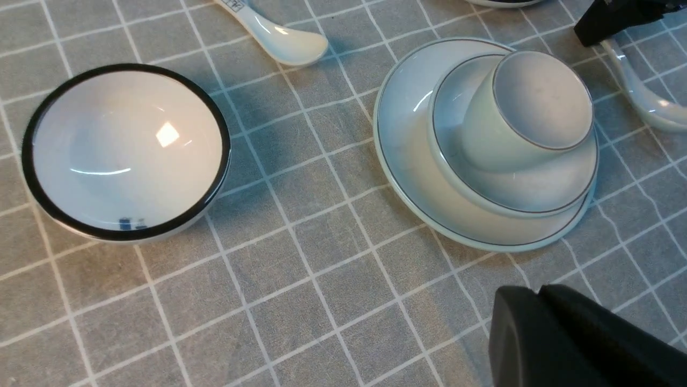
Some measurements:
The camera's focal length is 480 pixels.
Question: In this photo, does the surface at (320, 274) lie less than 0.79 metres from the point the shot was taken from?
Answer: Yes

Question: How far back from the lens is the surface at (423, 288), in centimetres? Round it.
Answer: 34 centimetres

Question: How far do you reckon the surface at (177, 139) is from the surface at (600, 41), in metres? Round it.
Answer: 0.37 metres

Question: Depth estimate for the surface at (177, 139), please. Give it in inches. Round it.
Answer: 12 inches

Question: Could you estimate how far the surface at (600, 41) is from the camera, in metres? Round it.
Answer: 0.44 metres

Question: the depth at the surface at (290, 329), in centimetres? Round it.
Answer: 32 centimetres

